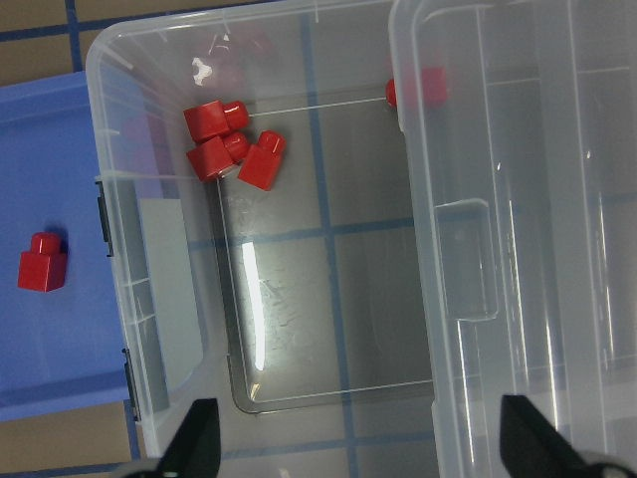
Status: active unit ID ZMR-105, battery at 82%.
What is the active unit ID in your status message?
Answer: The active unit ID is ZMR-105.
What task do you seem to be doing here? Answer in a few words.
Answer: Moving red blocks between containers.
Give me the depth of point (x=238, y=144). Tell me briefly.
Answer: 45.2cm, roughly.
What is the distance between the blocks at pixel (x=228, y=145) and point (x=150, y=170), measured point to point? Tell me briefly.
Answer: Just about 9.9cm.
I'd like the distance from the camera to the blocks at pixel (x=228, y=145). Answer in a sentence.
Answer: The camera is 45.1cm from the blocks at pixel (x=228, y=145).
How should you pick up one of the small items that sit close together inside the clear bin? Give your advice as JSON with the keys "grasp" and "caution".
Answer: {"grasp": "close the fingers on opposite sides of a single item", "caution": "avoid bumping the bin wall or the neighbouring items"}
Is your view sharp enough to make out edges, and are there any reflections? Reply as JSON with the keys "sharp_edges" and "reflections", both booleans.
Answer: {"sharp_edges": true, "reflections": true}
